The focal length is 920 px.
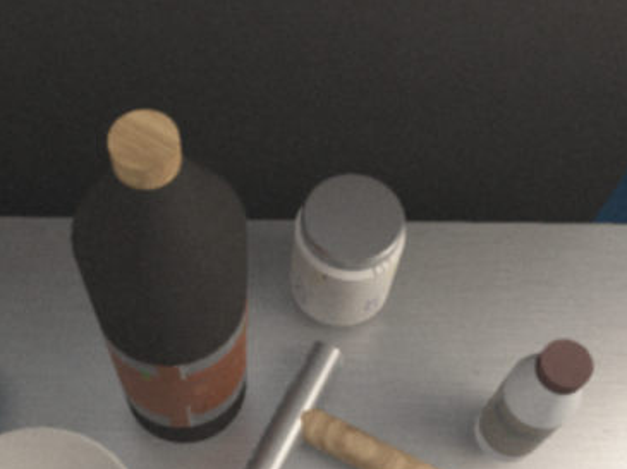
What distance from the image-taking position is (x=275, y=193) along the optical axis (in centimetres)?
95.9

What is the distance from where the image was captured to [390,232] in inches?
24.07

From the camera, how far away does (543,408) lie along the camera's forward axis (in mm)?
557

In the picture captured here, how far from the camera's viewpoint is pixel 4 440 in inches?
23.89

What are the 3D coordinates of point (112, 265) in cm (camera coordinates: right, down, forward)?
(-9.4, 1.4, 42.5)

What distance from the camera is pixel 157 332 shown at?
459 millimetres

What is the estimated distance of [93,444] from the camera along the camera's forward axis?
609 millimetres

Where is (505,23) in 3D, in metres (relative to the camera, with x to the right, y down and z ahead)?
(0.149, -0.165, 0.743)

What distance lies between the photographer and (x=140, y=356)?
19.47 inches

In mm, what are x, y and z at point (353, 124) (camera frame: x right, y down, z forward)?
(36, -100, 856)

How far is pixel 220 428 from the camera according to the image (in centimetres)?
63.7

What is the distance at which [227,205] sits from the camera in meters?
0.445
